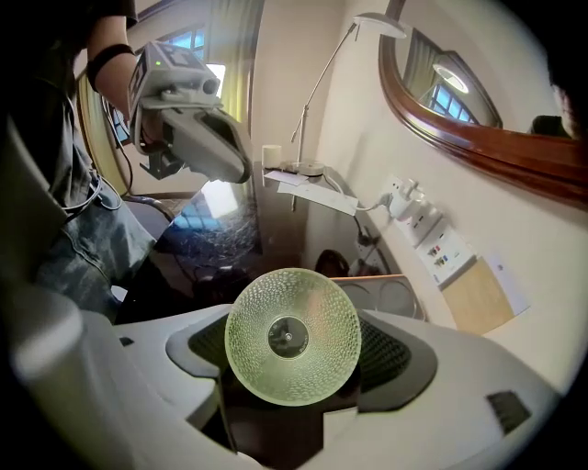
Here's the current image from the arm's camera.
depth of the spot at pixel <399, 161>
27.9 centimeters

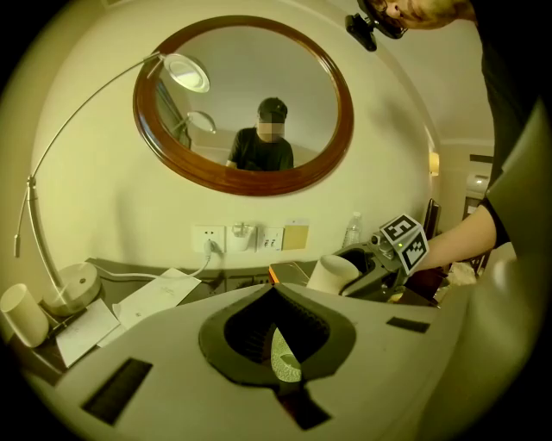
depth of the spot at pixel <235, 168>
33.1 centimeters

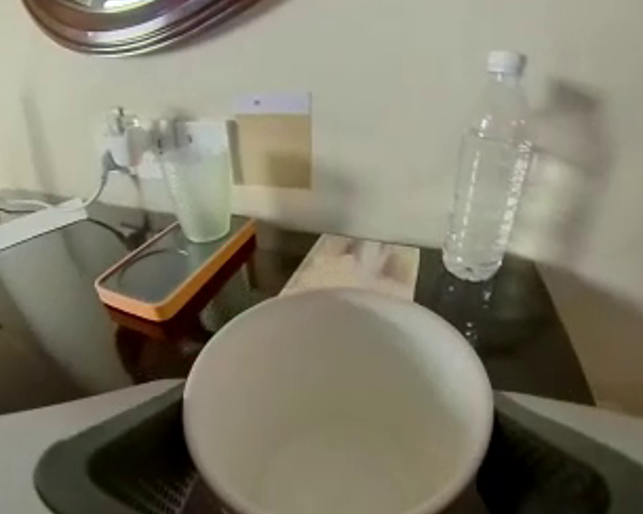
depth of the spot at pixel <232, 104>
36.6 centimeters

